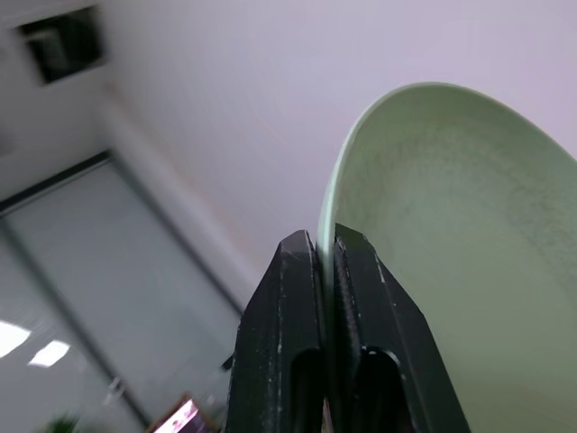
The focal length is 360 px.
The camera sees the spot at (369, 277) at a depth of 7.1 centimetres.
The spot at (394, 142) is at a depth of 13.7 centimetres.
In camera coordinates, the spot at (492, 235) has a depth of 16.6 centimetres.
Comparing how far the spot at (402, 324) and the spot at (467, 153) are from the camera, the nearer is the spot at (402, 324).
